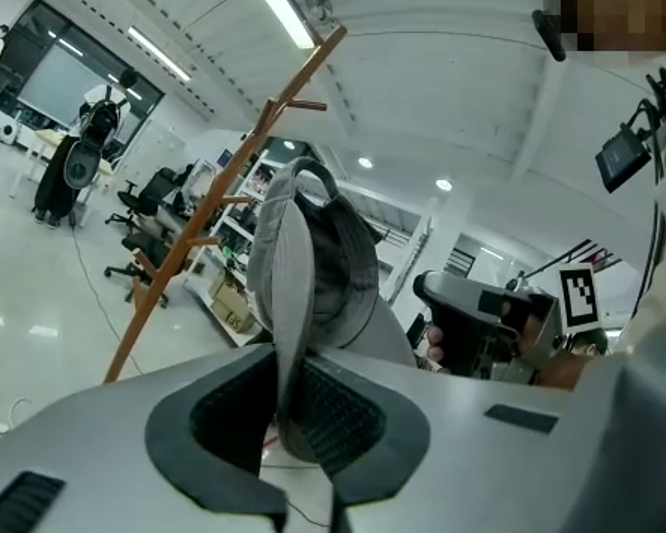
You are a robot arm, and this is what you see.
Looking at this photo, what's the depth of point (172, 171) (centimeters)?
About 284.0 centimeters from the camera.
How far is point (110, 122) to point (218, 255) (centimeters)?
Around 175.6 centimeters, point to point.
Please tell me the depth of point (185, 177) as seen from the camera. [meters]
4.246 meters, roughly.
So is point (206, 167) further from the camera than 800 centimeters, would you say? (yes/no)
no
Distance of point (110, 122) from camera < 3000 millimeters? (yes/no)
yes
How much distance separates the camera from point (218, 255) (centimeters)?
228.3 centimeters.
